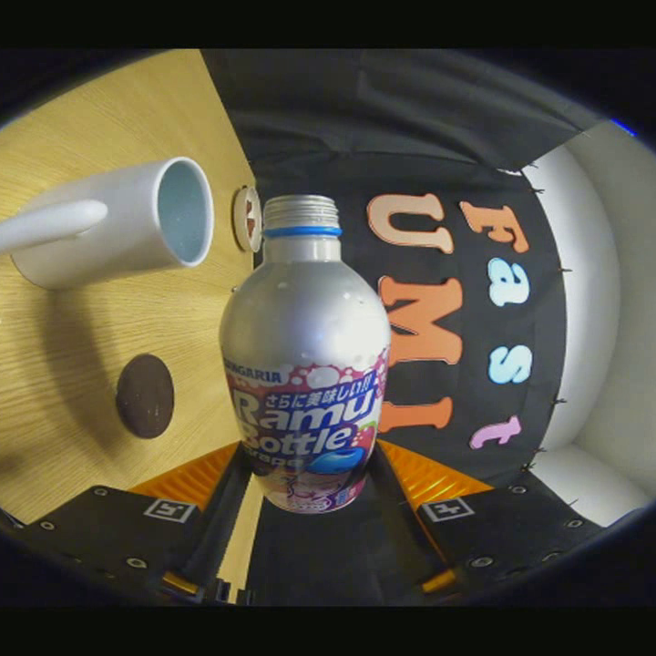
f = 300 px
gripper aperture needed for the bottle @ (x=304, y=320)?
A) 2 in B) 1 in
-> A
Checking: how far is the bottle @ (x=304, y=320) from my camera right now?
A) 2 in B) 3 in
-> B
Not the pixel distance, the real one: how far is the bottle @ (x=304, y=320) from the dark round coaster @ (x=146, y=381)?
A) 12 in B) 17 in C) 9 in
-> C
